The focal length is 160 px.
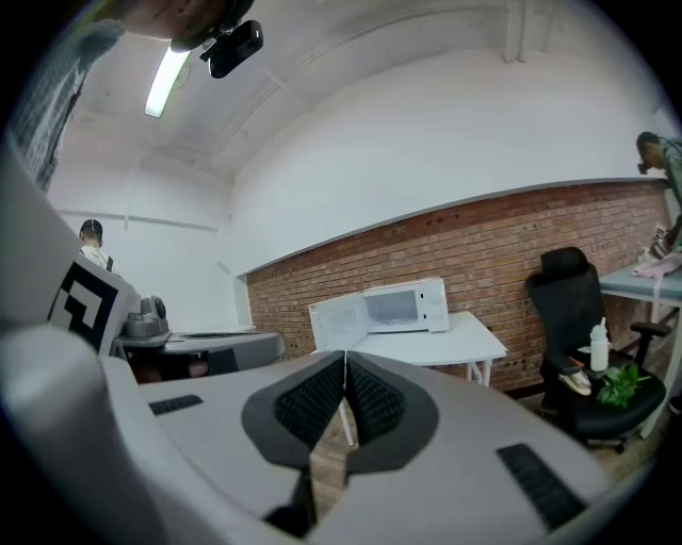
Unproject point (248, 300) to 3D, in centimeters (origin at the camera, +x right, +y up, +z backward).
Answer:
(-140.4, -43.1, -220.9)

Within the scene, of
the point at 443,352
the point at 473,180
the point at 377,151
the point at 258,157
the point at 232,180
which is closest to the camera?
the point at 443,352

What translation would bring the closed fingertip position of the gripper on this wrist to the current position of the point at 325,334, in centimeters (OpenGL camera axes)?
(-5.9, -19.5, -50.4)

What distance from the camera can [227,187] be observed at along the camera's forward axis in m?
2.279

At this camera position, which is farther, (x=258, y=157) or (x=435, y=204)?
(x=258, y=157)

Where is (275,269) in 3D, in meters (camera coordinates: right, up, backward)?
(-0.799, 0.027, -1.845)

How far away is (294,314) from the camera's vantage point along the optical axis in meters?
1.669

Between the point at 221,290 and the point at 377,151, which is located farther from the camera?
the point at 221,290

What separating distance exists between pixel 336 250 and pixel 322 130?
1.270 m

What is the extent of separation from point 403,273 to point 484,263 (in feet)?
1.782

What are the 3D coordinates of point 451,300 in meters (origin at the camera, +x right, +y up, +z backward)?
(0.711, -0.188, -0.931)

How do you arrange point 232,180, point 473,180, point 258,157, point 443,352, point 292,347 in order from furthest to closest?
point 232,180, point 258,157, point 292,347, point 473,180, point 443,352

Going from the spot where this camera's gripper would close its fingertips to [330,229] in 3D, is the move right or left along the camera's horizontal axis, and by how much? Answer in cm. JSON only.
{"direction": "left", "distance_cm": 8.4}

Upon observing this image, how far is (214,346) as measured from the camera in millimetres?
87

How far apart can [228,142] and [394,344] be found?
3022mm

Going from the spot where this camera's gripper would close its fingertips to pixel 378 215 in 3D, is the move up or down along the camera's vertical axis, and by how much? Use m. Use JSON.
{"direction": "up", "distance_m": 0.439}

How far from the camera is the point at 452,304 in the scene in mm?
926

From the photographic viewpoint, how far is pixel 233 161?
1991 millimetres

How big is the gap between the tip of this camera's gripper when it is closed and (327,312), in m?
0.564

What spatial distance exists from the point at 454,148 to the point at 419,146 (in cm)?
23.8

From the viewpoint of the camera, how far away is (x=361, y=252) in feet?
4.172

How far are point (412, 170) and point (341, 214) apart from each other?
59.8 cm

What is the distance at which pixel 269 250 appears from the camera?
1674mm

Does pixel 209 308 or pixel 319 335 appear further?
pixel 209 308

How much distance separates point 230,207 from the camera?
2300mm

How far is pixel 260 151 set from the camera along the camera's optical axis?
1.933m

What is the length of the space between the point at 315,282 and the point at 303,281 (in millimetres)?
173
